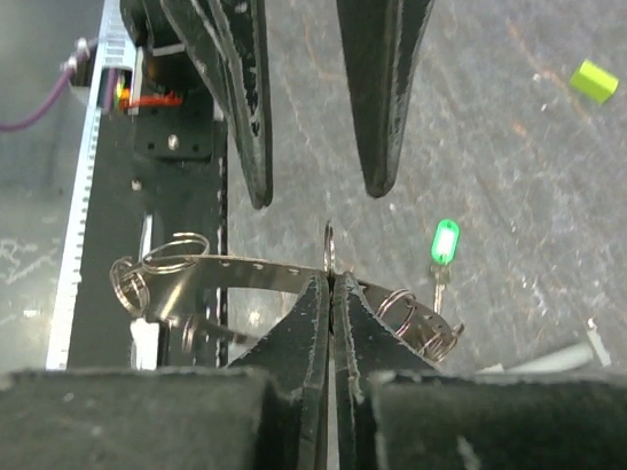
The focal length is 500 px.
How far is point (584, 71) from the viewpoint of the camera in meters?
0.590

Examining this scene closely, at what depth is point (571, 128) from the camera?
57.8 centimetres

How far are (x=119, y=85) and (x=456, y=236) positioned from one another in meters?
0.366

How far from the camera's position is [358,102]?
15.0cm

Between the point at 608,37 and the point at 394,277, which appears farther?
the point at 608,37

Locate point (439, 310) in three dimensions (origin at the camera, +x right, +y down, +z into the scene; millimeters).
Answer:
(116, 69, 451)

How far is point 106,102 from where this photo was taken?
485 millimetres

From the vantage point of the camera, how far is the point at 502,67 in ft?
1.973

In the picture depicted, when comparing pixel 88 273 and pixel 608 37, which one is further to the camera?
pixel 608 37

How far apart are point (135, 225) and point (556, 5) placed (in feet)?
2.080

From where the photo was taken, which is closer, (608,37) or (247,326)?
(247,326)

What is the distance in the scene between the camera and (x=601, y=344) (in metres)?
0.432

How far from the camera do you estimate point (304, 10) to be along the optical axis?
58.3 cm

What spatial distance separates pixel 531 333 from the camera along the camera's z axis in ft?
1.505

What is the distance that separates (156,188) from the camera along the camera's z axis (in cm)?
45.4

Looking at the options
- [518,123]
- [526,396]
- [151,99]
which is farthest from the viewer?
[518,123]

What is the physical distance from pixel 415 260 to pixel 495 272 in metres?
0.083

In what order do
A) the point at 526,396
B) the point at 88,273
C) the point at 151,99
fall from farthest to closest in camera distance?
the point at 151,99, the point at 88,273, the point at 526,396

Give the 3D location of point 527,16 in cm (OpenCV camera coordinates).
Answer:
(29.2, -29.7, 65.0)

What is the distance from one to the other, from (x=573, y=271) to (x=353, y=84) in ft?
1.421

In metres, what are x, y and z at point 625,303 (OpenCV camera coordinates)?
(0.319, 0.070, 0.489)

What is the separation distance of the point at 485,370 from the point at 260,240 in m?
0.227

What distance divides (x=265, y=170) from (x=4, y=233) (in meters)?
0.371
